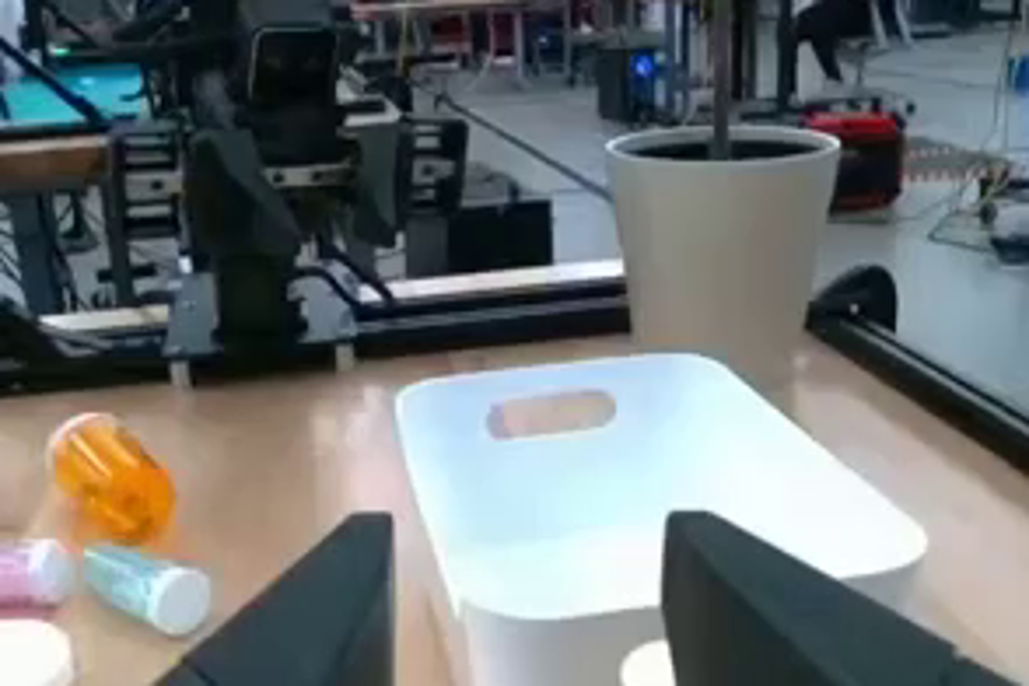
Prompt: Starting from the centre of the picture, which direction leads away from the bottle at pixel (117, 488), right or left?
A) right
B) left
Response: A) right

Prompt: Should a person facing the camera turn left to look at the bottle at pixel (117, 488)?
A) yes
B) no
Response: B) no

